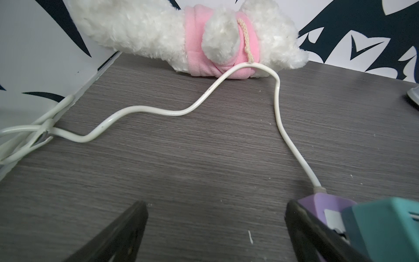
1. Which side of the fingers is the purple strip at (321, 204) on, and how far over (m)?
right 0.101
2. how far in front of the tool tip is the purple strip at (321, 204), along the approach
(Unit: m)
0.028
